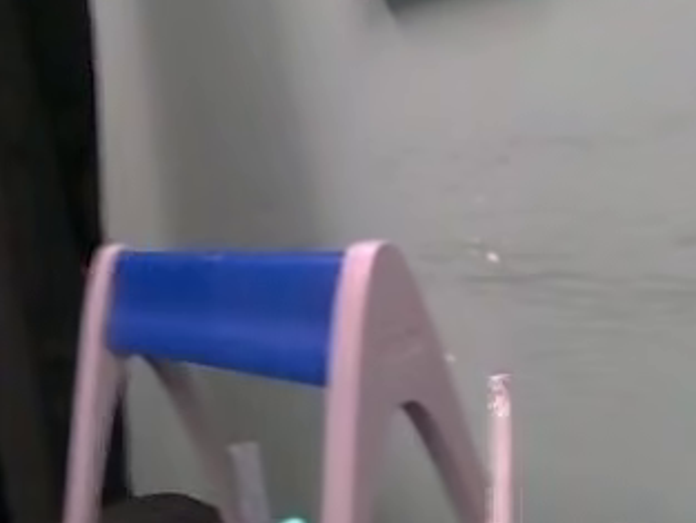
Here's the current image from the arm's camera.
Depth reading at pixel (376, 323)? Don't use digits. -> Four hundred twenty-three millimetres
How far from the camera would you say pixel (370, 25) is? Don't use digits. -> Nine hundred fifty-one millimetres
depth from camera for pixel (156, 123)
Don't use digits. -> One thousand three hundred sixty-eight millimetres
Estimate how far from the lens pixel (90, 314) is. Don't use digits. -> Six hundred thirty-eight millimetres
Distance from pixel (90, 314) to pixel (376, 323)? Don't use digits. -> Two hundred ninety-three millimetres
What distance is pixel (694, 350) from the camera at? Don't use digits. -> Seven hundred fourteen millimetres
Estimate the distance from the camera to pixel (50, 65). Don't use digits. -> One thousand two hundred forty-two millimetres
i need the depth for pixel (227, 208)
Don't use digits. -> One thousand two hundred fifty-six millimetres
